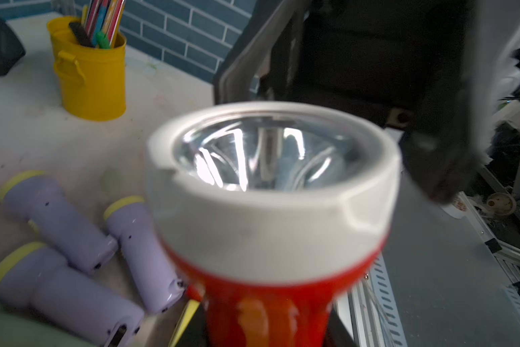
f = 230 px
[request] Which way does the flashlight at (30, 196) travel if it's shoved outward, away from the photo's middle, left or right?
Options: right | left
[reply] left
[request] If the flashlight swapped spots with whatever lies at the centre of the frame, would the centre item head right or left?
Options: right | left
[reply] left
